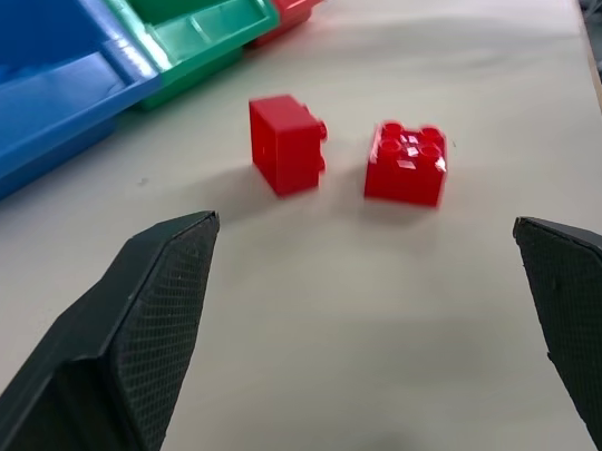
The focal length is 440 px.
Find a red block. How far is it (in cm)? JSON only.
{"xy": [408, 158], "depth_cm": 17.7}
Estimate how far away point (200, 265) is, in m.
0.090
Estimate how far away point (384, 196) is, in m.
0.184
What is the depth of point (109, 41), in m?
0.193
